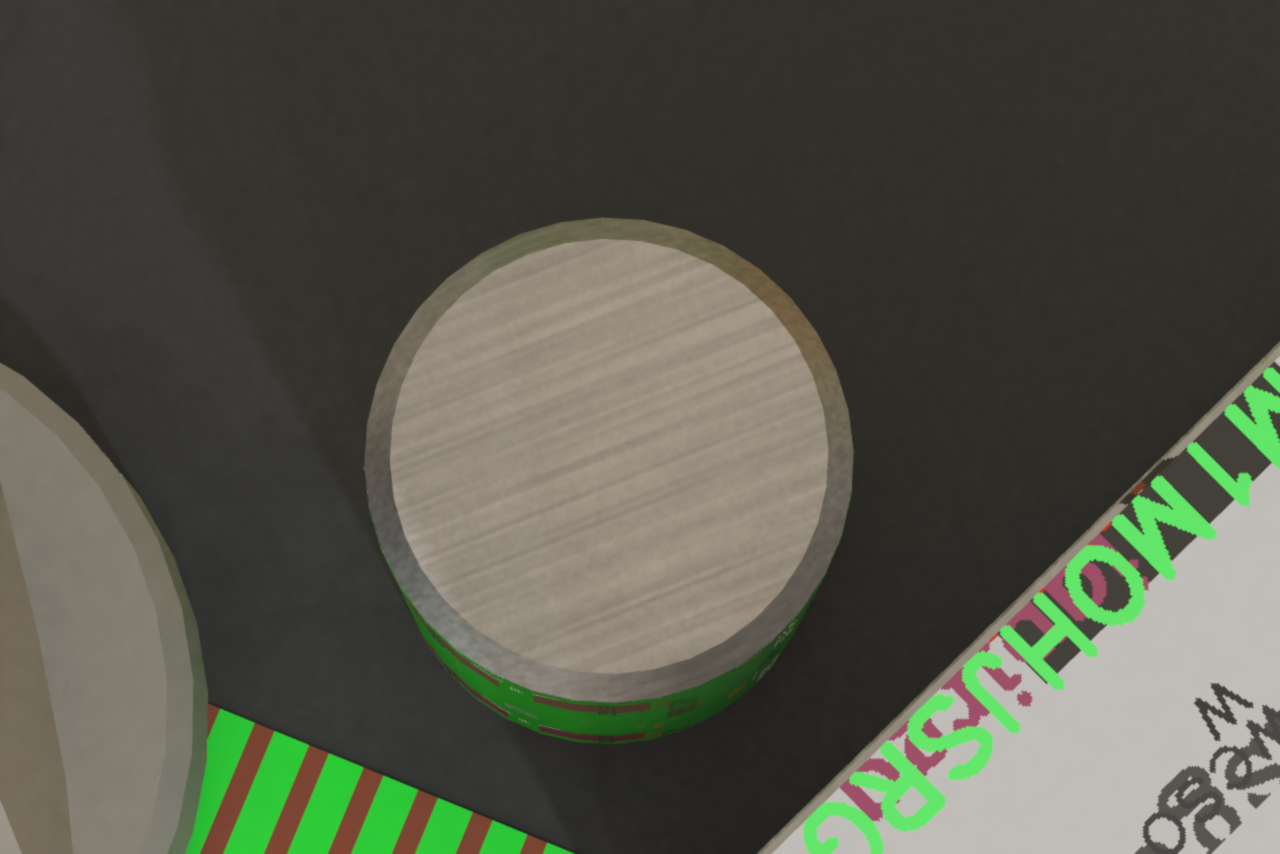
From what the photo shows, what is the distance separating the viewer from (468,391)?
2.096 feet

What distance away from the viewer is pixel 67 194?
0.754 m

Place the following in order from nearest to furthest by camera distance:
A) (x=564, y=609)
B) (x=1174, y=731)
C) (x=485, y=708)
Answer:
(x=1174, y=731), (x=564, y=609), (x=485, y=708)

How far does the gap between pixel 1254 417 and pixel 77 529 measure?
30.0cm

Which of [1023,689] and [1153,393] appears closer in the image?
[1023,689]

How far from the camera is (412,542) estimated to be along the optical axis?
0.636m

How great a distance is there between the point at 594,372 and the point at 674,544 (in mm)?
29

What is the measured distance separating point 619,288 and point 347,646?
12.8 centimetres

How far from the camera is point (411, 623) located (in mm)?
744

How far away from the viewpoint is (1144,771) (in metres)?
0.452

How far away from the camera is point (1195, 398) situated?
0.751 meters

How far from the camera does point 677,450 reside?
638mm

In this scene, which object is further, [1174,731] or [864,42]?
[864,42]

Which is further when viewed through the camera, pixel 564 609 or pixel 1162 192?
pixel 1162 192

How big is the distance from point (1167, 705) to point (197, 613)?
32.1 centimetres

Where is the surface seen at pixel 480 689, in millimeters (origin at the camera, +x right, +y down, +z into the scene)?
(-26, 43, 700)

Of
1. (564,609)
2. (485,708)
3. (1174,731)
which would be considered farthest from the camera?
(485,708)

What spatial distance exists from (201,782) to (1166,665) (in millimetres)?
311

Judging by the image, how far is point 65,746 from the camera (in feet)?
2.313

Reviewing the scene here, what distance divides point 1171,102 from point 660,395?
0.524 feet

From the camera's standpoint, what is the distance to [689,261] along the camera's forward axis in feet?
2.106

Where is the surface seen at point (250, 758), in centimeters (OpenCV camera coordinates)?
(-6.8, 5.8, 74.0)

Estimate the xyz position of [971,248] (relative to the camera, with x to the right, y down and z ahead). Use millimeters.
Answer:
(59, -32, 754)
